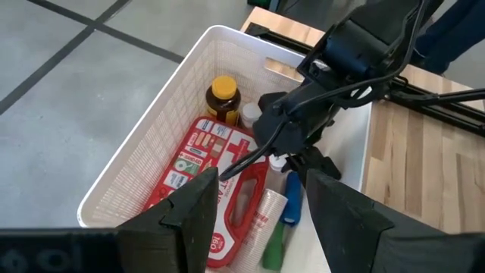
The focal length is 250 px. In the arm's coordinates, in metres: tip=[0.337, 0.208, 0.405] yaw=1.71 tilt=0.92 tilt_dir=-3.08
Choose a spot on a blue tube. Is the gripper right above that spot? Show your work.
Blue tube: pixel (292, 199)
Where the gripper would land: (232, 260)
Gap right in the picture ~ 0.111 m
Gap up in the picture ~ 0.109 m
Picture right, in the arm's axes = (cos(yaw), sin(yaw)) = (cos(1.71), sin(1.71)) = (-0.139, 0.990)
Picture up, in the arm's axes = (-sin(yaw), cos(yaw)) = (-0.990, -0.139)
Move = gap right * picture right + gap up * picture up = 0.111 * (-0.139, 0.990) + 0.109 * (-0.990, -0.139) = (-0.123, 0.095) m
Goal = tip + move = (0.337, 0.208) + (-0.123, 0.095) = (0.214, 0.303) m
Distance to move = sqrt((-0.123)**2 + 0.095**2) = 0.155 m
Lined up (within 0.02 m)? 0.155 >= 0.02, so no
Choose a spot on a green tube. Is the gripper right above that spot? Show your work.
Green tube: pixel (270, 249)
Where the gripper would land: (232, 260)
Gap right in the picture ~ 0.069 m
Gap up in the picture ~ 0.024 m
Picture right, in the arm's axes = (cos(yaw), sin(yaw)) = (cos(1.71), sin(1.71)) = (-0.139, 0.990)
Picture up, in the arm's axes = (-sin(yaw), cos(yaw)) = (-0.990, -0.139)
Move = gap right * picture right + gap up * picture up = 0.069 * (-0.139, 0.990) + 0.024 * (-0.990, -0.139) = (-0.033, 0.065) m
Goal = tip + move = (0.337, 0.208) + (-0.033, 0.065) = (0.304, 0.273) m
Distance to move = sqrt((-0.033)**2 + 0.065**2) = 0.073 m
Lined up (within 0.02 m)? 0.073 >= 0.02, so no
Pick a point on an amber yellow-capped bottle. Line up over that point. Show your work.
Amber yellow-capped bottle: pixel (224, 95)
Where the gripper would land: (232, 260)
Gap right in the picture ~ -0.024 m
Gap up in the picture ~ 0.267 m
Picture right, in the arm's axes = (cos(yaw), sin(yaw)) = (cos(1.71), sin(1.71)) = (-0.139, 0.990)
Picture up, in the arm's axes = (-sin(yaw), cos(yaw)) = (-0.990, -0.139)
Move = gap right * picture right + gap up * picture up = -0.024 * (-0.139, 0.990) + 0.267 * (-0.990, -0.139) = (-0.261, -0.061) m
Goal = tip + move = (0.337, 0.208) + (-0.261, -0.061) = (0.076, 0.147) m
Distance to move = sqrt((-0.261)**2 + (-0.061)**2) = 0.268 m
Lined up before moving (within 0.02 m)? 0.268 >= 0.02, so no
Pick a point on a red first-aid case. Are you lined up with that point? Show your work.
Red first-aid case: pixel (188, 162)
Where the gripper would land: (232, 260)
Gap right in the picture ~ -0.082 m
Gap up in the picture ~ 0.152 m
Picture right, in the arm's axes = (cos(yaw), sin(yaw)) = (cos(1.71), sin(1.71)) = (-0.139, 0.990)
Picture up, in the arm's axes = (-sin(yaw), cos(yaw)) = (-0.990, -0.139)
Move = gap right * picture right + gap up * picture up = -0.082 * (-0.139, 0.990) + 0.152 * (-0.990, -0.139) = (-0.139, -0.102) m
Goal = tip + move = (0.337, 0.208) + (-0.139, -0.102) = (0.198, 0.106) m
Distance to move = sqrt((-0.139)**2 + (-0.102)**2) = 0.172 m
Lined up (within 0.02 m)? 0.172 >= 0.02, so no
